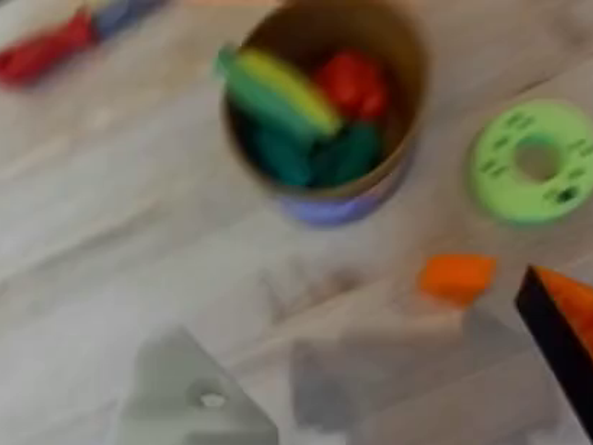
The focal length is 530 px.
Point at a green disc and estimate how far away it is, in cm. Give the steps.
Position in the image: (544, 130)
Edge pixels: (538, 100), (538, 221)
Size in the image = 221 - 100 = 121 px
Actual size ≈ 9.3 cm
Depth = focal length · actual size / size in the image = 530 · 9.3 / 121 = 40.7 cm
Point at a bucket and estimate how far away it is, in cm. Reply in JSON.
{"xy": [313, 28], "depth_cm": 38.0}
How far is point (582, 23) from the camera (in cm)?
41.4
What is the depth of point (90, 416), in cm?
44.4
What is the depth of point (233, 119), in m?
0.36
